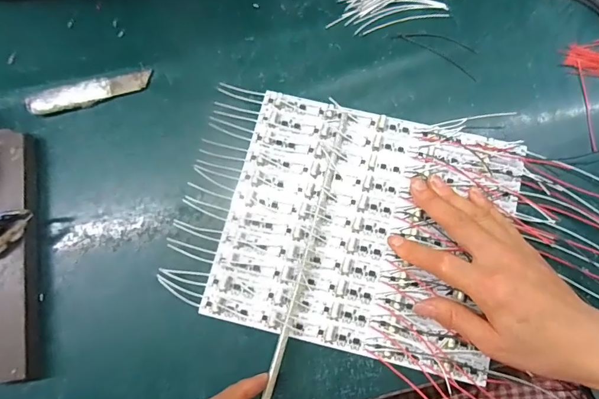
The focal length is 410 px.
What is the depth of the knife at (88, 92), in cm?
36.6
